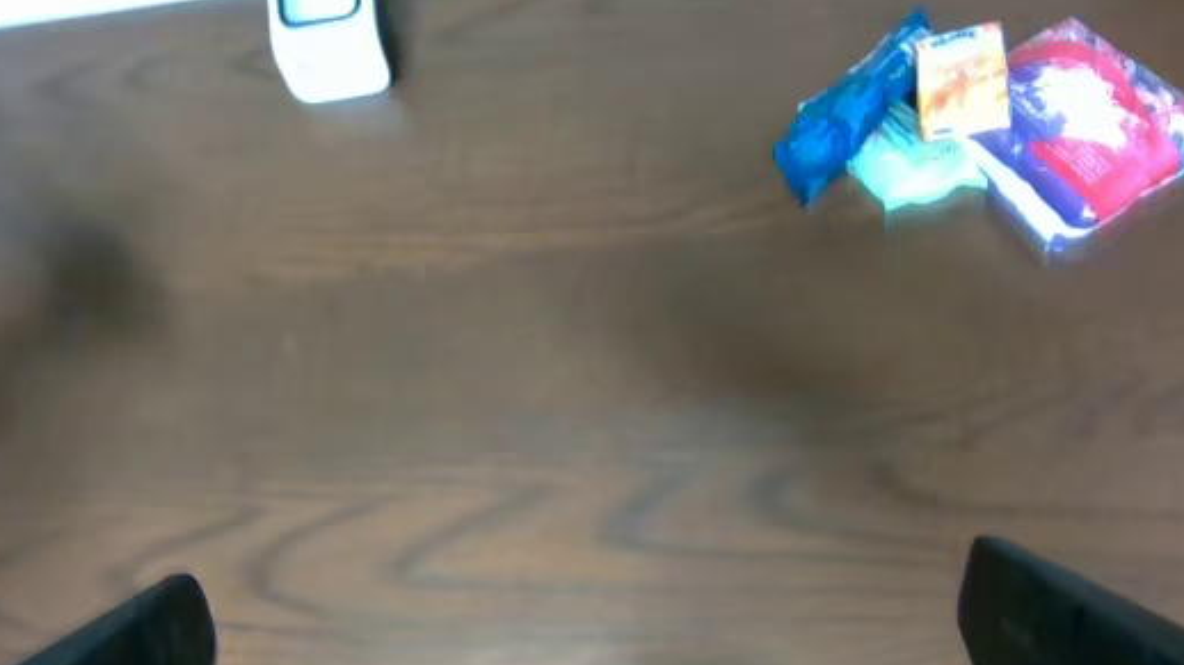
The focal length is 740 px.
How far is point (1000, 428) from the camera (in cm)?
46.5
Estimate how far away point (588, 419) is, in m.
0.500
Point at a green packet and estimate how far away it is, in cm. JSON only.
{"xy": [908, 170], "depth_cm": 51.6}
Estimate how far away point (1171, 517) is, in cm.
43.1
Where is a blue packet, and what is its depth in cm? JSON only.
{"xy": [837, 119], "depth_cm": 51.9}
